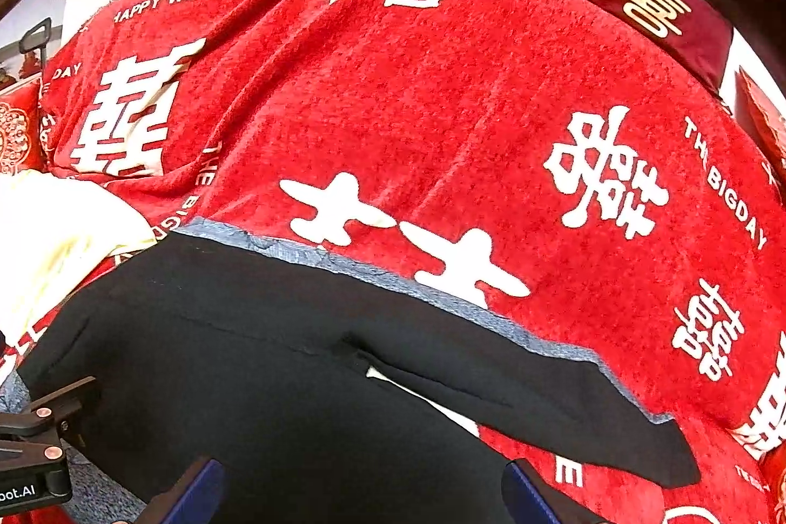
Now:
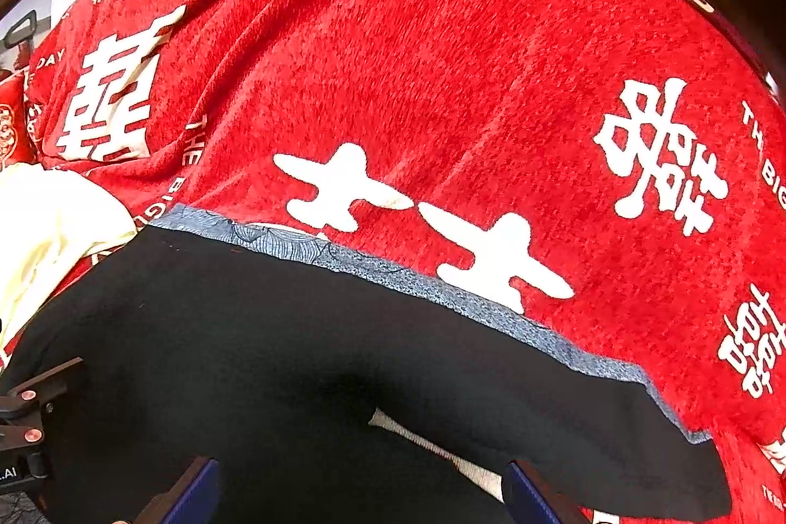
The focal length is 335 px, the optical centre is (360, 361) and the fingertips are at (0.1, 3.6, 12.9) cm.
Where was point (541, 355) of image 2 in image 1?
[502, 339]
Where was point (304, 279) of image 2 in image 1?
[310, 277]
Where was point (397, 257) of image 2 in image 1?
[383, 265]
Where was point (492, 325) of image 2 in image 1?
[460, 314]
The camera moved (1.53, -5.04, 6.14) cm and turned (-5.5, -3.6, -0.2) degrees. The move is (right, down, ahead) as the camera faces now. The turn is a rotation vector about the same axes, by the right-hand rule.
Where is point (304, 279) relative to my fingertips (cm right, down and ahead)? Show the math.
In image 1: (310, 277)
Lens distortion: small
With the camera's turn undone = (310, 277) rotated by (5.5, 3.6, 0.2) degrees = (331, 242)
Shift in y = 242 − 279 = -37 px
Pixels from centre = 242 − 361 = -119 px
Depth = (focal length × move down − pixels from centre × move ahead) / shift = (335 × (-5.04) − (-119) × 6.14) / (-37) = (-1688.4 − (-730.66)) / (-37) = -957.74 / (-37) = 25.9 cm
Right of the camera ≈ -4.5 cm
Down from the camera ≈ -6.5 cm
From the fingertips = (right, down, depth) − fingertips = (-4.5, -6.5, 25.9) − (0.1, 3.6, 12.9) = (-4.6, -10.1, 13.0) cm
Between the fingers? no
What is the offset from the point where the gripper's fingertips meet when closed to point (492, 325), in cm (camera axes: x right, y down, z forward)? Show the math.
In image 1: (460, 314)
Lens distortion: small
With the camera's turn undone = (460, 314) rotated by (5.5, 3.6, 0.2) degrees = (486, 280)
Shift in y = 280 − 325 = -45 px
Pixels from centre = 280 − 361 = -81 px
Depth = (focal length × move down − pixels from centre × move ahead) / shift = (335 × (-5.04) − (-81) × 6.14) / (-45) = (-1688.4 − (-497.34)) / (-45) = -1191.06 / (-45) = 26.5 cm
Right of the camera ≈ 11.1 cm
Down from the camera ≈ -3.0 cm
From the fingertips = (right, down, depth) − fingertips = (11.1, -3.0, 26.5) − (0.1, 3.6, 12.9) = (11.0, -6.6, 13.6) cm
Between the fingers? no
